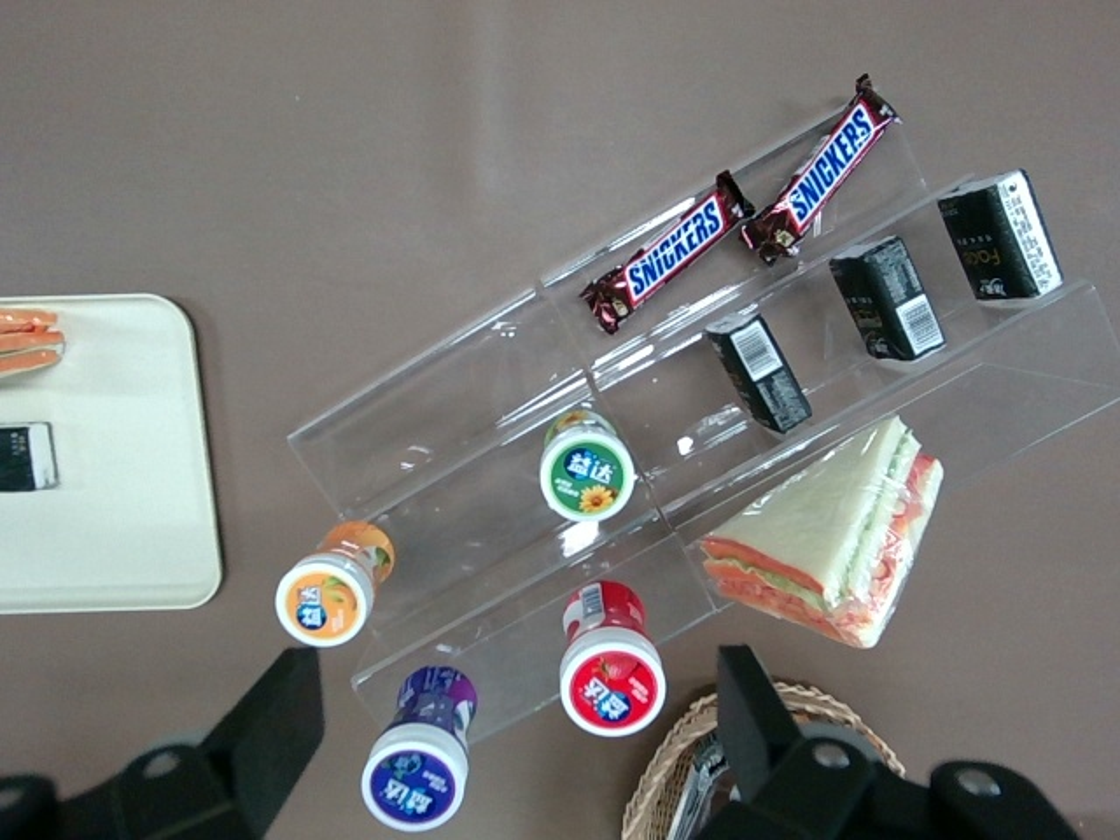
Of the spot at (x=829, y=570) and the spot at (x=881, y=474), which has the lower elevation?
The spot at (x=881, y=474)

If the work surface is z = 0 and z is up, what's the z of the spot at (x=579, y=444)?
16.8 cm

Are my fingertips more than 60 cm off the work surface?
No

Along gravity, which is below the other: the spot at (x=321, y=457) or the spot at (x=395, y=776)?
The spot at (x=321, y=457)

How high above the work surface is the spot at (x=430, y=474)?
0.0 cm

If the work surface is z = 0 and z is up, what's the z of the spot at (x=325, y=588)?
17.3 cm

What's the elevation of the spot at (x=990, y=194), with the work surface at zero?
13.8 cm

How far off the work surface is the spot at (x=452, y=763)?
23.3 cm

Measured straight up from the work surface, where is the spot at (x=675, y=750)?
4.9 cm

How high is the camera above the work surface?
55.0 cm

